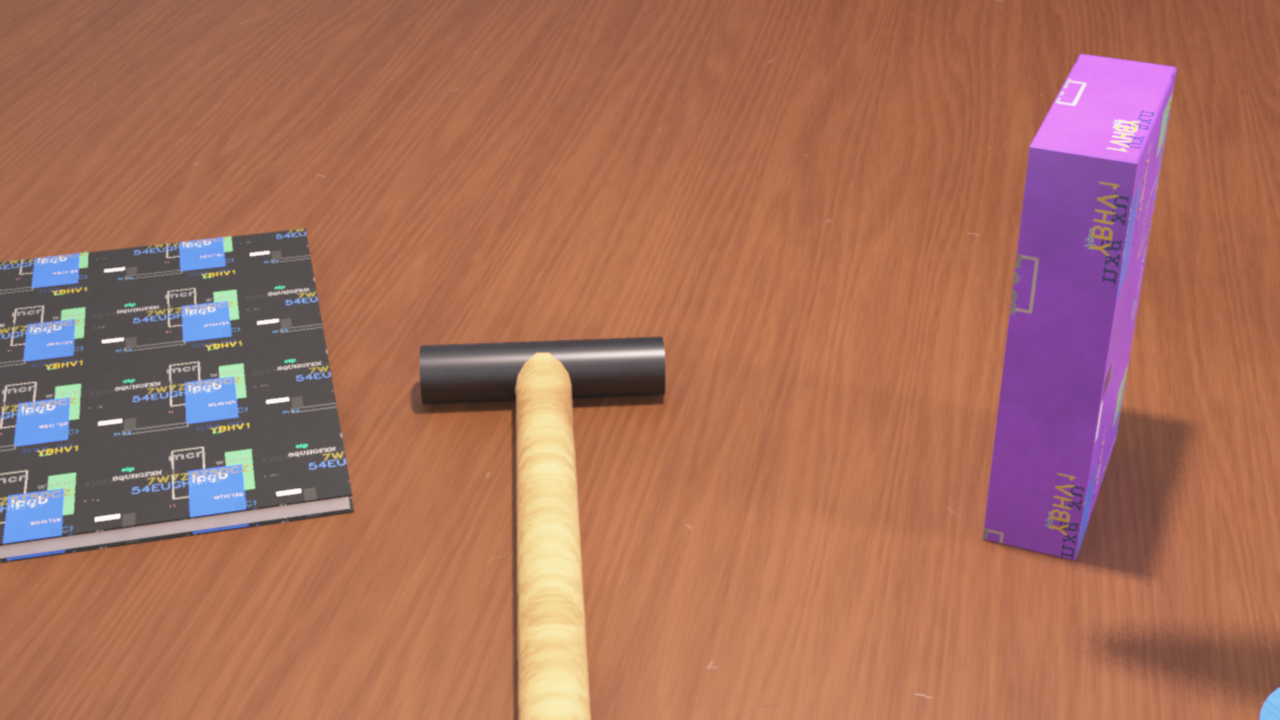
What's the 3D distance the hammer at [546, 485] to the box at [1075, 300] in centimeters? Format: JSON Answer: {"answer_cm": 21.8}
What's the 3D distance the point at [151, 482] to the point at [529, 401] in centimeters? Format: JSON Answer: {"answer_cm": 16.2}
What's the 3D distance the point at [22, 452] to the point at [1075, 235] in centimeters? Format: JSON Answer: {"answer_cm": 44.6}
